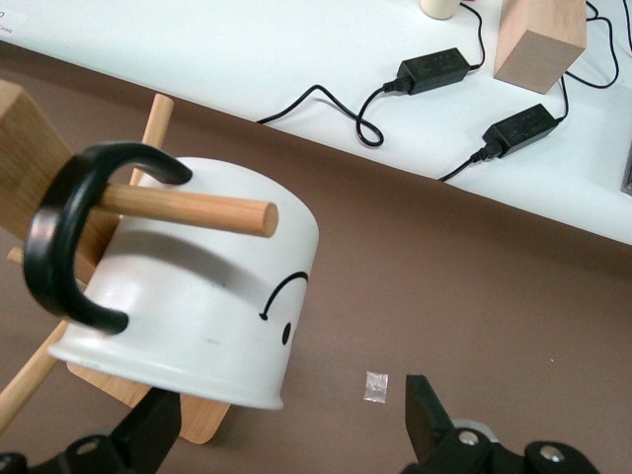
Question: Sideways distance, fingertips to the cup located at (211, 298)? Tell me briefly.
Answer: About 27 mm to the left, I think.

